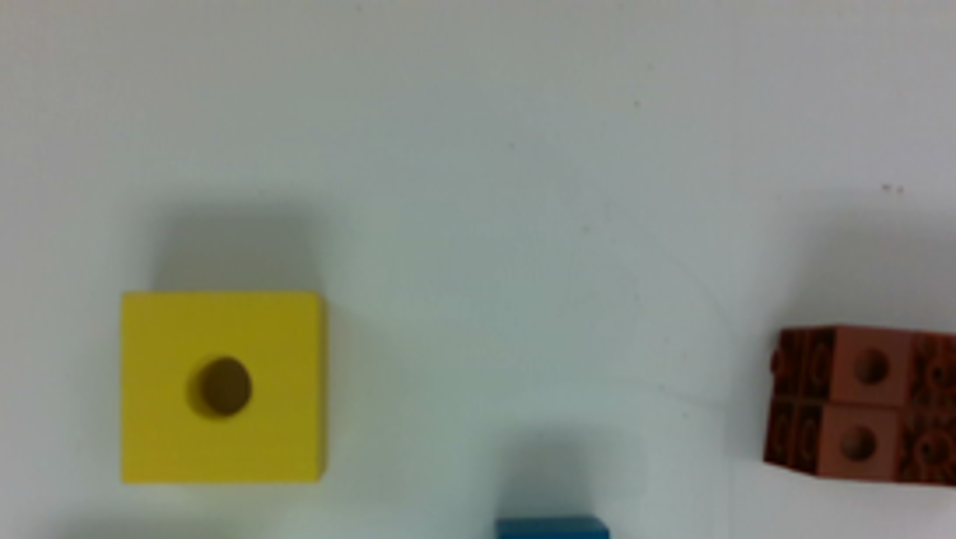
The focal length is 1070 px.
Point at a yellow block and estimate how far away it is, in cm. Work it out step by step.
Location: (222, 365)
Opposite edges: (124, 388), (323, 388)
Size in pixels = 323 − 124 = 199 px
Actual size ≈ 5.0 cm
Depth = focal length × actual size / size in pixels = 1070 × 5.0 / 199 = 26.9 cm
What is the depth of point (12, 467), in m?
0.302
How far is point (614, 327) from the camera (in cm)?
30.0
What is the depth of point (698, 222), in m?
0.299
